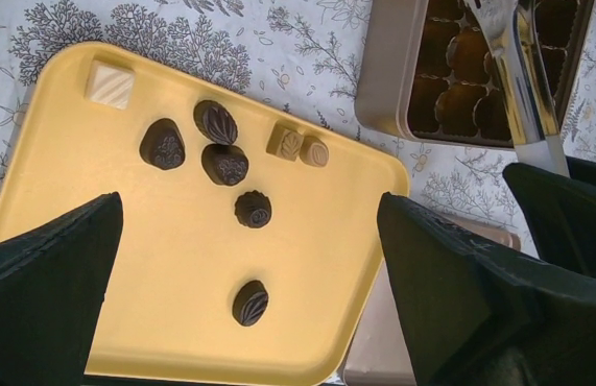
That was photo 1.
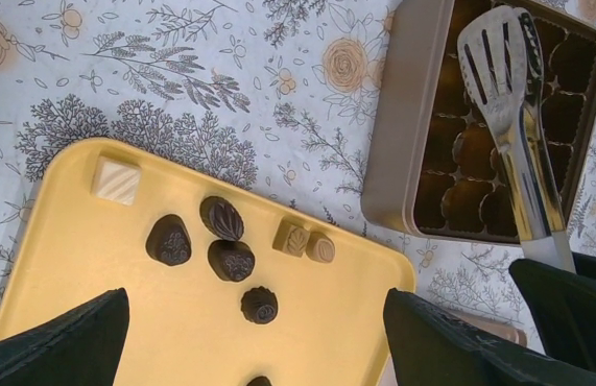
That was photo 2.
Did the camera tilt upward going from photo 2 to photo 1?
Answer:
No.
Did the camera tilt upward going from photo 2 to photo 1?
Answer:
No.
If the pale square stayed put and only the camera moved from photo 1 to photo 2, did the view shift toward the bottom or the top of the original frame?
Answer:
The top.
